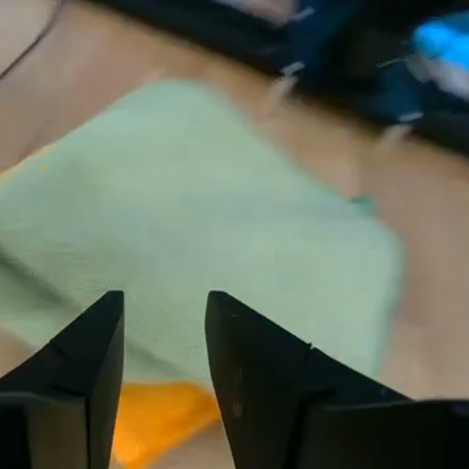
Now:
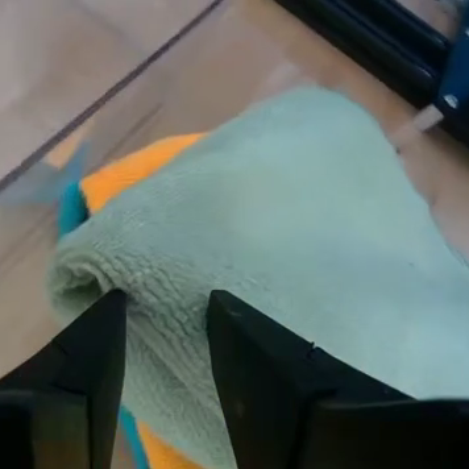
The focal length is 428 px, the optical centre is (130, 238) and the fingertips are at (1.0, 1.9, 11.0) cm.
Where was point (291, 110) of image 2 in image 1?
[143, 102]
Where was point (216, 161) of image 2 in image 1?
[83, 149]
